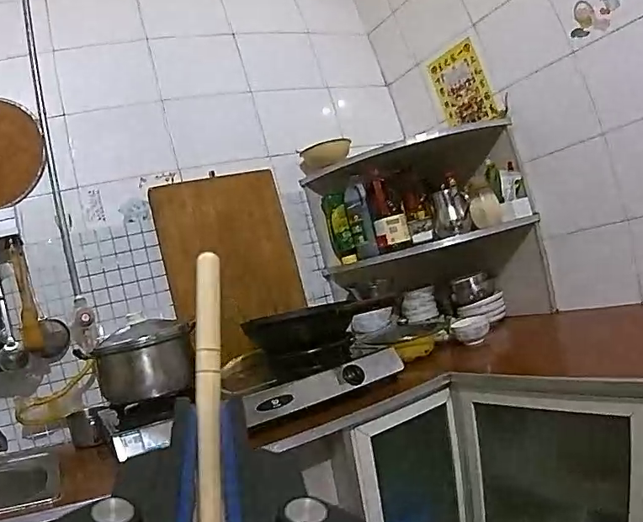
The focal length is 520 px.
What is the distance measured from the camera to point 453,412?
124.3cm

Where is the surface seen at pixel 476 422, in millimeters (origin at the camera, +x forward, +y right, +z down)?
(1202, 397, 386)

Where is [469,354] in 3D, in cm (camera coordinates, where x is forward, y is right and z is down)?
(136.9, 41.2, 24.6)

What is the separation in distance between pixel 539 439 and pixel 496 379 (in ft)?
0.566

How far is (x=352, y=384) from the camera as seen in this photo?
1.192 meters

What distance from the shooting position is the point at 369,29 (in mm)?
2062

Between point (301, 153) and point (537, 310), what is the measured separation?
3.170 ft

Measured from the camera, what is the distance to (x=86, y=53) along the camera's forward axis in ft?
4.877

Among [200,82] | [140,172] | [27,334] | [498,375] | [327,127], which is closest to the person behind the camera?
[498,375]

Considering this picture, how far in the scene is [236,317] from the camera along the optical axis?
1.570 meters

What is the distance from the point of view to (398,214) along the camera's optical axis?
1.658 meters

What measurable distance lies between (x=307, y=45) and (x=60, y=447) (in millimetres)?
1670

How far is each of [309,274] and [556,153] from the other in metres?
0.915

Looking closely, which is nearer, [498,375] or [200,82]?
[498,375]

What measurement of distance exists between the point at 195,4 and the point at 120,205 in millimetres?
836

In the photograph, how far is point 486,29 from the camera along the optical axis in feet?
5.163

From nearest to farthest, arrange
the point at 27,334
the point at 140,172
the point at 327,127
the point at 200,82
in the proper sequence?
the point at 27,334 < the point at 140,172 < the point at 200,82 < the point at 327,127

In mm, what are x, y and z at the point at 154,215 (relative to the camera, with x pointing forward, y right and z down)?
(1513, -503, -142)

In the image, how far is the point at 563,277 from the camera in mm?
1550

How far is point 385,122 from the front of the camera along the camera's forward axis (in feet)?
6.693

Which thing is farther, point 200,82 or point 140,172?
point 200,82

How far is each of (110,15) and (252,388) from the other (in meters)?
1.334

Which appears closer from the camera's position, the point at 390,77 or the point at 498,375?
the point at 498,375
